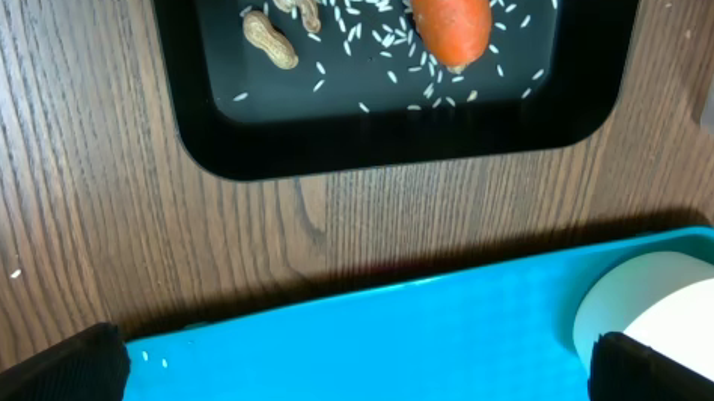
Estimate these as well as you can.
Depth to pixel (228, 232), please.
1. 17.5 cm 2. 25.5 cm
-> 2.
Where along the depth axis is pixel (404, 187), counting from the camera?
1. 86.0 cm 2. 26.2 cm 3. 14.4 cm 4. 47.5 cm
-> 2.
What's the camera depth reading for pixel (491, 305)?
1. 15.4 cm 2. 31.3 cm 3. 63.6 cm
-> 2.
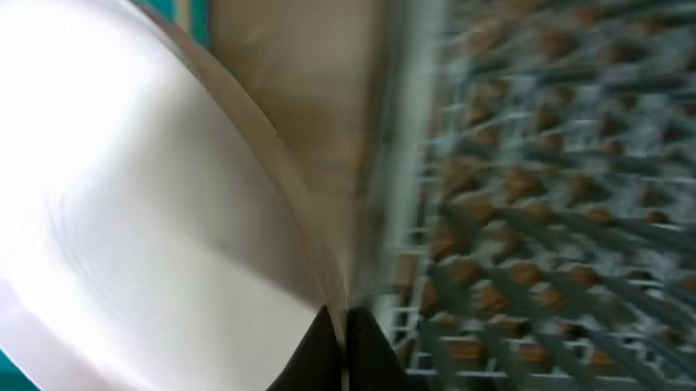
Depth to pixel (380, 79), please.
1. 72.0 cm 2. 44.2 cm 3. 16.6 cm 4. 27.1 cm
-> 4.
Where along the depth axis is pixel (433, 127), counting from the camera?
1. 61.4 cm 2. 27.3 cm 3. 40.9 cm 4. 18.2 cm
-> 2.
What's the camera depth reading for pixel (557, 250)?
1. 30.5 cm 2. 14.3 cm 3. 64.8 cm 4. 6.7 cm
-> 1.
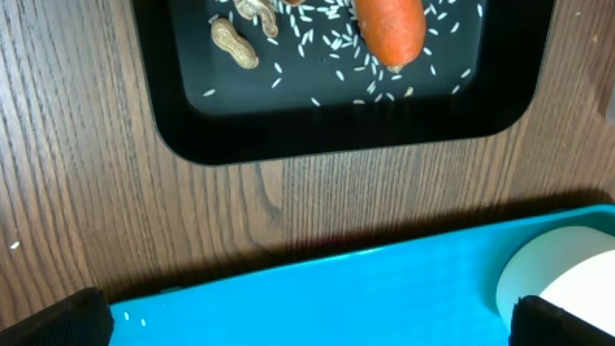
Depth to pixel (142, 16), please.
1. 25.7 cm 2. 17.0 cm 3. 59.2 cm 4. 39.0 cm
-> 2.
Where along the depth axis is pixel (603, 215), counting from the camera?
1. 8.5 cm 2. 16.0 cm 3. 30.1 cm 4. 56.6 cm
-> 3.
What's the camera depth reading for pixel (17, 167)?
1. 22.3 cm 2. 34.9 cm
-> 1.
